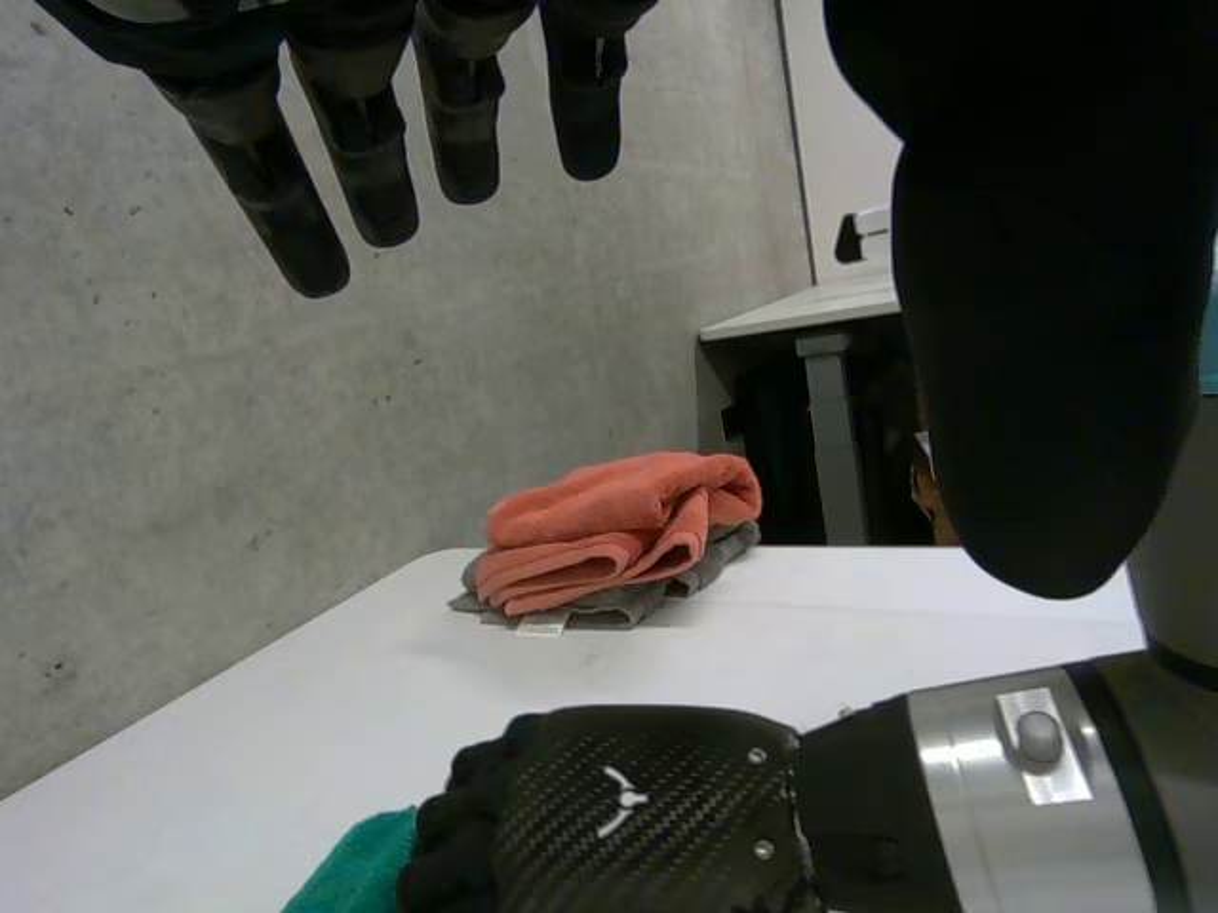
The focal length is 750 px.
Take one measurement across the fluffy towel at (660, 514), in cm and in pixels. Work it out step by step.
Actual span ~ 26.8 cm
Edge pixels: (485, 559), (758, 490)
Apparent span = sqrt((758 - 485)**2 + (559 - 490)**2) = 282 px
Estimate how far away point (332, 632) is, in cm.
78.1
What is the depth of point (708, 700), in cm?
51.7
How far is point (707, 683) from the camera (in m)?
0.54
